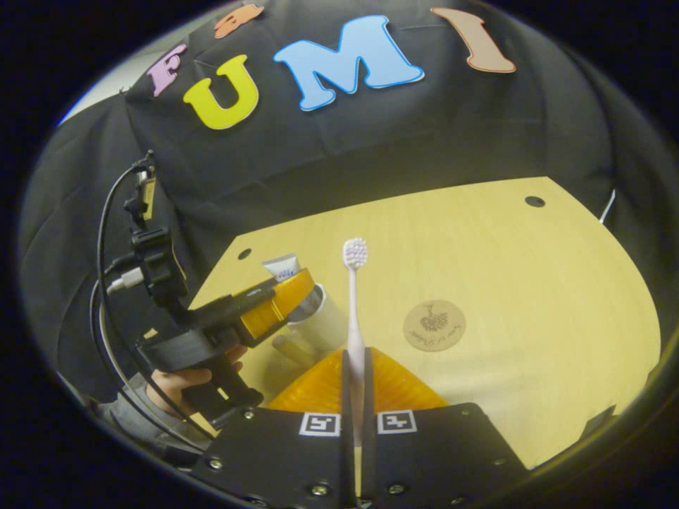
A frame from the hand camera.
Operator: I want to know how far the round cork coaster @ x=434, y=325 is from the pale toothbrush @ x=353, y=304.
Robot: About 7.8 inches
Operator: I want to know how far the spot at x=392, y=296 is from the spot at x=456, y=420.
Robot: About 12.7 inches
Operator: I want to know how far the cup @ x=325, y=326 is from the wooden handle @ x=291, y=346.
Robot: About 2.2 inches
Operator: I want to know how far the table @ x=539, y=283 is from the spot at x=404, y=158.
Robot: About 19.3 inches
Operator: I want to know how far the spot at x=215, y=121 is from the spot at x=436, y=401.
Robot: About 36.1 inches
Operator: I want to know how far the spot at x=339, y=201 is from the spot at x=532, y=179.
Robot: About 25.6 inches
